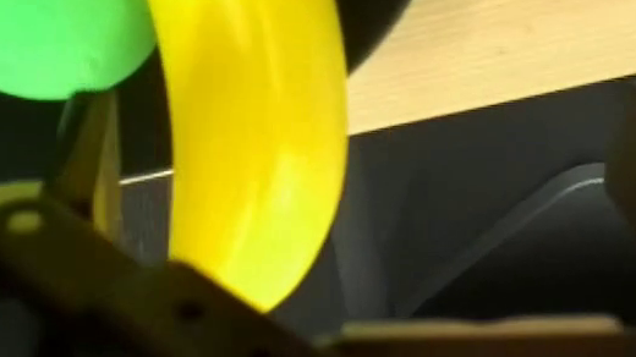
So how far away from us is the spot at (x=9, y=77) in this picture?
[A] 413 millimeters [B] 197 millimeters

[B]

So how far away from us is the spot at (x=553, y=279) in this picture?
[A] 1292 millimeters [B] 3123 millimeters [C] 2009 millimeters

[A]

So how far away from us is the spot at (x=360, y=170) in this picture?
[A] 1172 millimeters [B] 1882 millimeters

[A]

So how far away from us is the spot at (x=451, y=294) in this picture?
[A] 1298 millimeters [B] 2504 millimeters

[A]

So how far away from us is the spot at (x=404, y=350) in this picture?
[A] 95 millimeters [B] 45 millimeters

[A]

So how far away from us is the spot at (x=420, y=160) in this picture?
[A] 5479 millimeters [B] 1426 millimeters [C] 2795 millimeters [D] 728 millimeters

[B]

